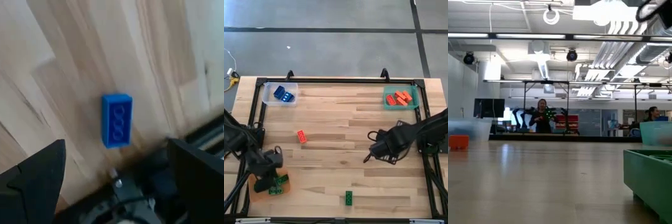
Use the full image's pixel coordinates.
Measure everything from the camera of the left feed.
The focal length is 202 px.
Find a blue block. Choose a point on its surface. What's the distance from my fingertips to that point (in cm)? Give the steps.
Where the fingertips would meet: pixel (119, 146), depth ≈ 10.9 cm
Blue block: pixel (116, 119), depth ≈ 24.9 cm
Ahead = object depth - fingertip depth = 24.9 - 10.9 = 14.0 cm
Right of the fingertips ≈ 1.0 cm
Down from the fingertips ≈ -0.9 cm
Total distance = √(ahead² + right² + down²) = √(14.0² + 1.0² + (-0.9)²) = 14.1 cm
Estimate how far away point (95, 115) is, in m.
0.263
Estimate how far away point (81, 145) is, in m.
0.275
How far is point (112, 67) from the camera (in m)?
0.246
